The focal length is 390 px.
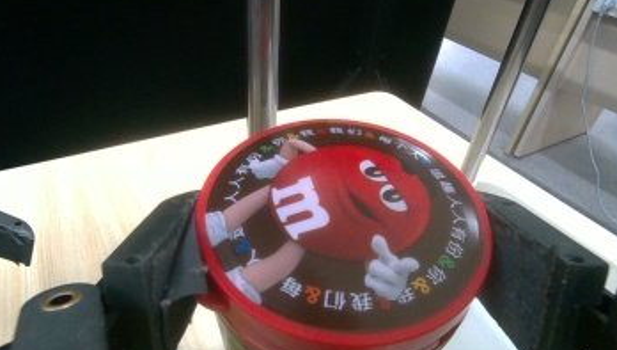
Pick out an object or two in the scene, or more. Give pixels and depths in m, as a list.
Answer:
- lid [341, 215]: 0.079 m

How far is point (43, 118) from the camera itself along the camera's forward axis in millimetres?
774

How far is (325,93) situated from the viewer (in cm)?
131.0

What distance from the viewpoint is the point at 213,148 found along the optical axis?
41.2cm

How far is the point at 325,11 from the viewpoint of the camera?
113.1 centimetres

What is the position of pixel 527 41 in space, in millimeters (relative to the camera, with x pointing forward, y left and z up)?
(228, -127, 77)

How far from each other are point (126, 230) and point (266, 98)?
0.733 feet

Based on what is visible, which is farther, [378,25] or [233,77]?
[378,25]

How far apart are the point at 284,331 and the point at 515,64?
0.23m

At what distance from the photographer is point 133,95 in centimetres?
85.6

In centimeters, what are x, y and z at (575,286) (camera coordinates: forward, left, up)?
(6.7, -4.6, -1.9)

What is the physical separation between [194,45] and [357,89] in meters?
0.68

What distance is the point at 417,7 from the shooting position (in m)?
1.34

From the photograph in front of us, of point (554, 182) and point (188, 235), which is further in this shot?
point (554, 182)

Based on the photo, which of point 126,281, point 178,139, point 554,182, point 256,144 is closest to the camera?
point 126,281

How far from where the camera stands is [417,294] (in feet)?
0.23

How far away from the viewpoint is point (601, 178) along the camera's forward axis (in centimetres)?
150.2

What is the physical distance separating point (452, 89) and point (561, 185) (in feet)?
2.37
